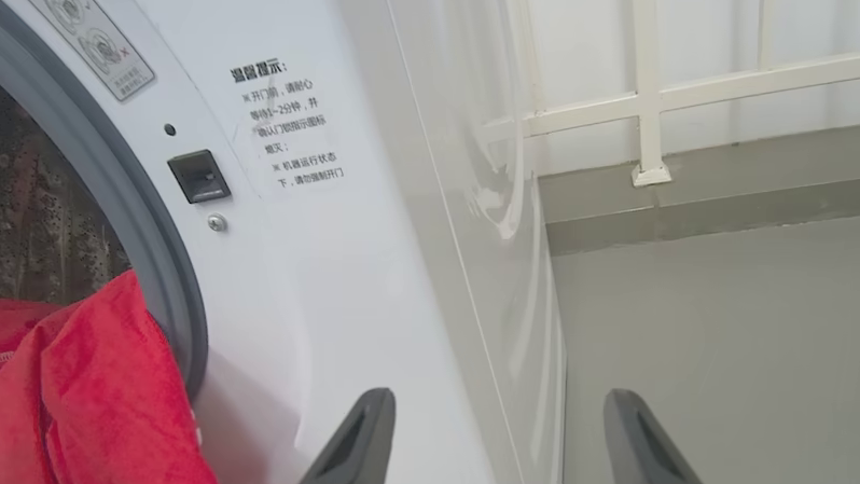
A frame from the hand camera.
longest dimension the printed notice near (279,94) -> Around 4.5 cm, longest side.
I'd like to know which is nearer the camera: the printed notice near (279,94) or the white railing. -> The printed notice is closest.
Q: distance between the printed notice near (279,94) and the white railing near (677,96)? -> Estimated: 87.8 cm.
